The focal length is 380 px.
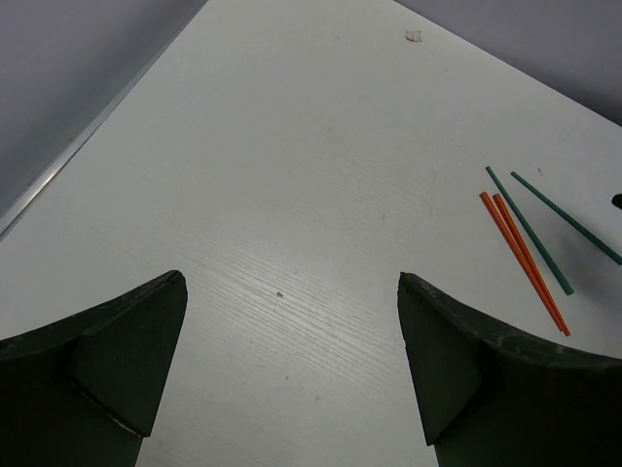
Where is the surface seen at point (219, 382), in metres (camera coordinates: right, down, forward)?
(-0.083, 0.136, 0.344)

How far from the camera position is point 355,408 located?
1.191 ft

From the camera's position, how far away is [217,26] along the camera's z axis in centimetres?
49.0

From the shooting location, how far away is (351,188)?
44.9 centimetres

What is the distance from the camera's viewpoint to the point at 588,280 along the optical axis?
0.483m

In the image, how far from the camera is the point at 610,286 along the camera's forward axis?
48.8cm

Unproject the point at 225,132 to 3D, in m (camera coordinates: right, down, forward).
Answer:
(-0.098, -0.116, 0.437)

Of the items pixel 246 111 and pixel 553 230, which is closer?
pixel 246 111

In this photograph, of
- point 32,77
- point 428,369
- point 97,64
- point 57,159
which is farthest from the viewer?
point 97,64

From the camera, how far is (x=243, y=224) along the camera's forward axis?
40.3 centimetres

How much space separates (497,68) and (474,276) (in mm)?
346

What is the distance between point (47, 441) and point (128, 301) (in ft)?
0.134

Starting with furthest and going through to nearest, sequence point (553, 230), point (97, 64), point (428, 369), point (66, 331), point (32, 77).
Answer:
point (553, 230)
point (97, 64)
point (32, 77)
point (428, 369)
point (66, 331)

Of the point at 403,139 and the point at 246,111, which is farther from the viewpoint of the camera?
the point at 403,139

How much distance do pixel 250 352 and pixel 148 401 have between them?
10.03 inches

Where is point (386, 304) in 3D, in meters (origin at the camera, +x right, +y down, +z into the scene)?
(0.081, 0.076, 0.408)

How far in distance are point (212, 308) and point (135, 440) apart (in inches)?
10.43

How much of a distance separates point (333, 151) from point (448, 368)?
38.7 cm

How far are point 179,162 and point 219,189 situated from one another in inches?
2.09

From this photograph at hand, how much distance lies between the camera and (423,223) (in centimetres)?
45.5

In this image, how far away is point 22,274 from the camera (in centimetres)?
33.8

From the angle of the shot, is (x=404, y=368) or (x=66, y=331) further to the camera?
(x=404, y=368)

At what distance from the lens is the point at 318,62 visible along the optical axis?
506 mm
